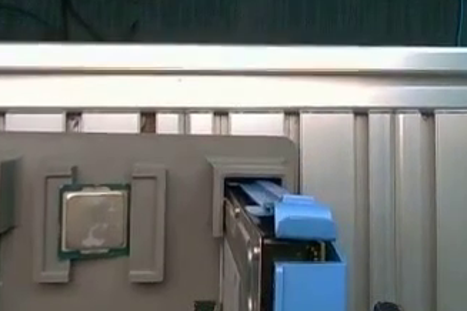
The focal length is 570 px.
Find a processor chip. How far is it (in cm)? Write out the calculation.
Location: (93, 208)
Opposite edges: (93, 186), (93, 257)
Apparent size = 257 - 186 = 71 px
True size ≈ 3.7 cm
Distance from the camera = focal length × true size / apparent size = 570 × 3.7 / 71 = 29.7 cm
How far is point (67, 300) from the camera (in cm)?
29.1
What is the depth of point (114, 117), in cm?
30.7
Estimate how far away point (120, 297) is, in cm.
29.4
